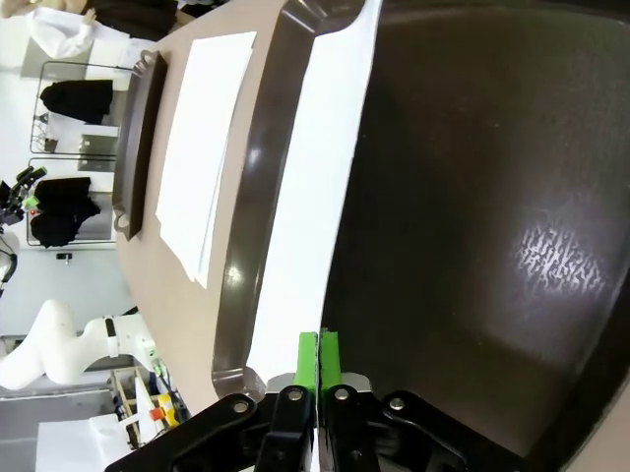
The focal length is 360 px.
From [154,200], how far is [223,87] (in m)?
0.309

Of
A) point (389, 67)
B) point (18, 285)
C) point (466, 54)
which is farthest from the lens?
point (18, 285)

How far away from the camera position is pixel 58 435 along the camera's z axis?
98.5 centimetres

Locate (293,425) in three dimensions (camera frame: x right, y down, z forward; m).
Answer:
(-0.006, 0.047, 0.086)

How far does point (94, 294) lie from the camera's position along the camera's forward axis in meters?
4.371

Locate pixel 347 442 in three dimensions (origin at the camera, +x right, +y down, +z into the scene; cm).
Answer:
(0.8, 4.9, 7.9)

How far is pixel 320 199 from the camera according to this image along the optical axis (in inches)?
9.23

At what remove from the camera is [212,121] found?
15.79 inches

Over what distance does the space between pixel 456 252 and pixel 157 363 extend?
997 millimetres

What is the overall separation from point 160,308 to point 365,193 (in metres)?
0.497

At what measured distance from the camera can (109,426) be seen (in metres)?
1.080

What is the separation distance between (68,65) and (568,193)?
15.236 ft

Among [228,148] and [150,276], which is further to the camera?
[150,276]

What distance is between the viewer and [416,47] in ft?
0.585

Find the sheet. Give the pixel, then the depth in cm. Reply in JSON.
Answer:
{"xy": [315, 197], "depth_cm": 23.9}

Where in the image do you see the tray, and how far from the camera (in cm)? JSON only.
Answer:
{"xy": [472, 197], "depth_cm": 15.9}

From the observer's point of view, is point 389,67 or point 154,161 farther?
point 154,161

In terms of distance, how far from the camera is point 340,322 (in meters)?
0.230

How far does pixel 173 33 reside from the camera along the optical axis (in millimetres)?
580
